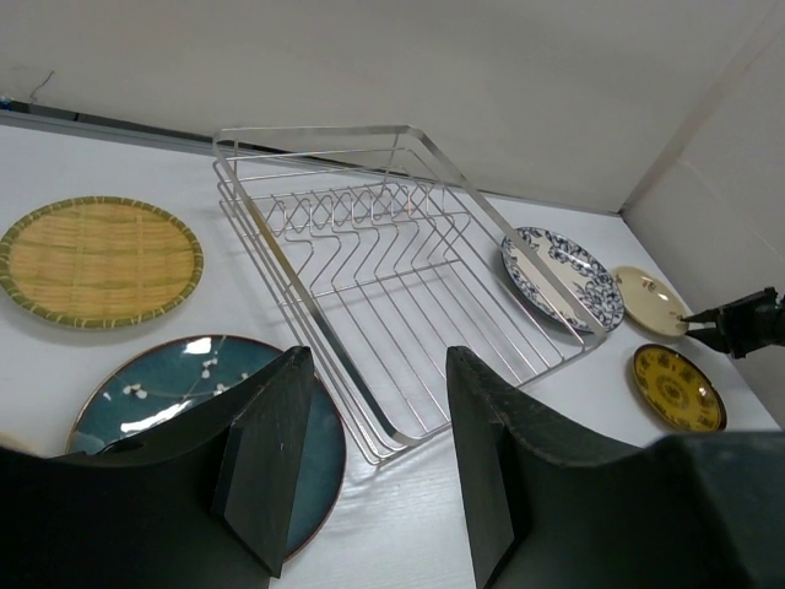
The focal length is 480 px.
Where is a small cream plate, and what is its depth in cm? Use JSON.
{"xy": [653, 303], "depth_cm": 81.8}
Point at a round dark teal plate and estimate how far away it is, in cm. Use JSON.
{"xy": [167, 371], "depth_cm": 42.7}
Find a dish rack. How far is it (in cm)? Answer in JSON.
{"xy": [366, 233], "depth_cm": 67.8}
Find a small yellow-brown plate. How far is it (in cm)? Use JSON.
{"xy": [669, 381], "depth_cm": 69.5}
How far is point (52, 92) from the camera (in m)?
0.60
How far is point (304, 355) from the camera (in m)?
0.14
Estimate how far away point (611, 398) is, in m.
0.63
